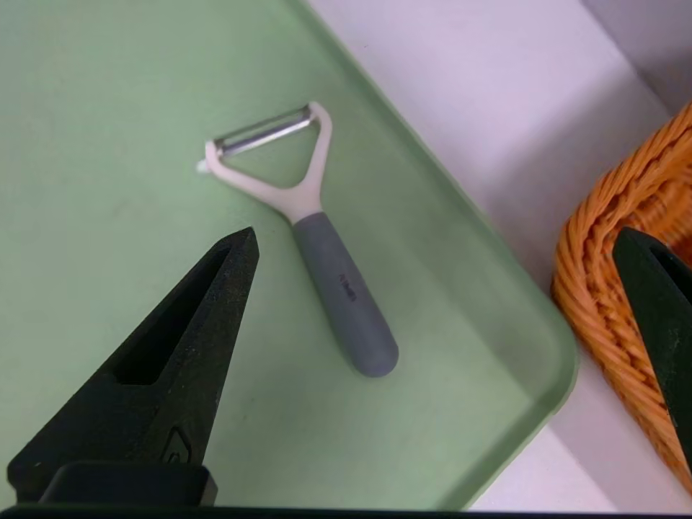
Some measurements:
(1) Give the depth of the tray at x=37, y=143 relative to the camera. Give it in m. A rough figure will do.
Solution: 0.24 meters
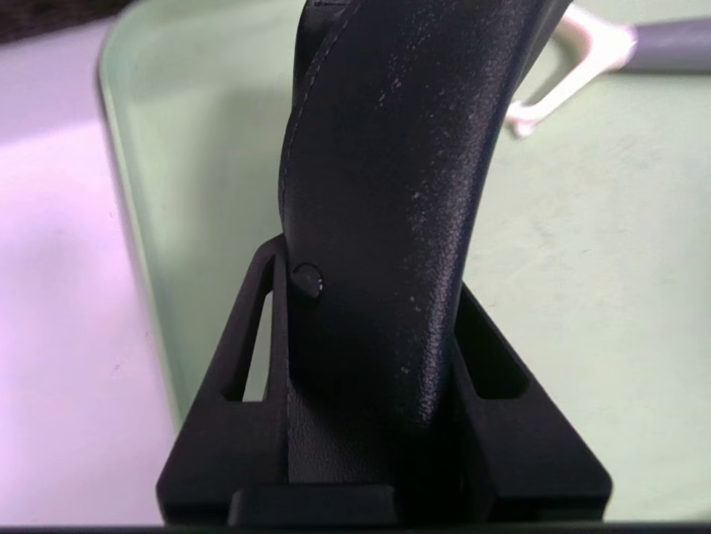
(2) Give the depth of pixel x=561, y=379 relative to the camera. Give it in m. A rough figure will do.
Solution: 0.19 meters
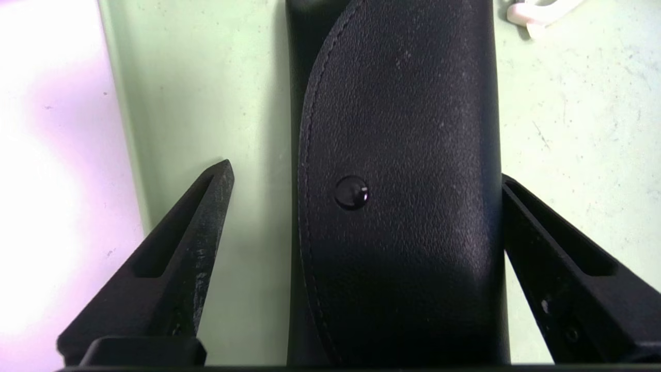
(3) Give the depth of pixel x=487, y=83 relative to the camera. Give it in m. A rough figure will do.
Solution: 0.09 meters
